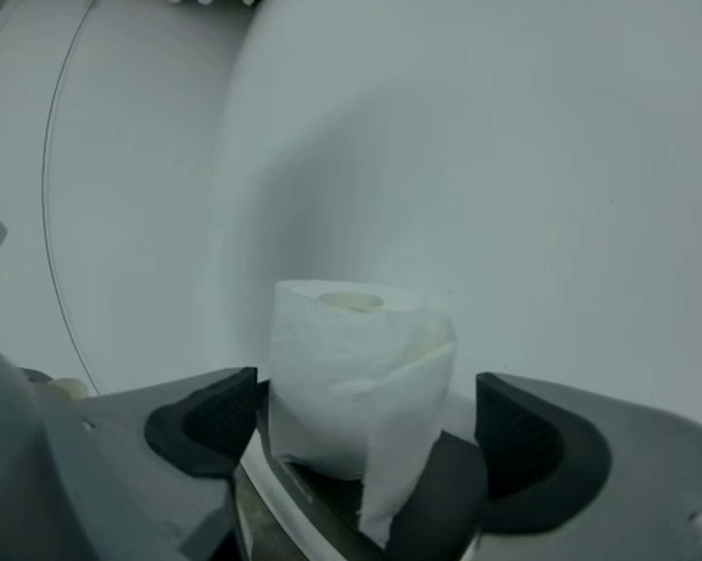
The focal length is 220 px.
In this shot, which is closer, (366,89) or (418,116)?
(418,116)

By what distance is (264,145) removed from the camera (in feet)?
1.156

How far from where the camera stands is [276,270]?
322mm

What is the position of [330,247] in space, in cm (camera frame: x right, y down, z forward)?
(-2.1, -3.4, 22.1)

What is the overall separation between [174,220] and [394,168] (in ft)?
3.574

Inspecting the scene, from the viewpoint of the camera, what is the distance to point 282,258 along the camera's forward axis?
305 millimetres

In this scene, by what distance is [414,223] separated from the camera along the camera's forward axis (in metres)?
0.150

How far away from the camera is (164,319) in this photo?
79.3 centimetres

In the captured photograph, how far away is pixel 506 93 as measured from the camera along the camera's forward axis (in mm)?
90

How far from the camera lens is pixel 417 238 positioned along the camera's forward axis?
14.9 cm

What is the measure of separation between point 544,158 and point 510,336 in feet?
0.340

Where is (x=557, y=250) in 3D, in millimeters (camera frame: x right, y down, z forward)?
(109, -14, 87)

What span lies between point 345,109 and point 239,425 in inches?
10.61

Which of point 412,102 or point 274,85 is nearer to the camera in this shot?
point 412,102

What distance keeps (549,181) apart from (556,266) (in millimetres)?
46

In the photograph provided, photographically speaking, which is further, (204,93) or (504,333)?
(204,93)

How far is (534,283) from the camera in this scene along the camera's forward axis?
0.318ft

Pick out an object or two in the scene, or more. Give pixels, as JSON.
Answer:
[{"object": "full white toilet paper roll", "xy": [352, 372]}, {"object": "black wall holder", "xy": [434, 515]}]
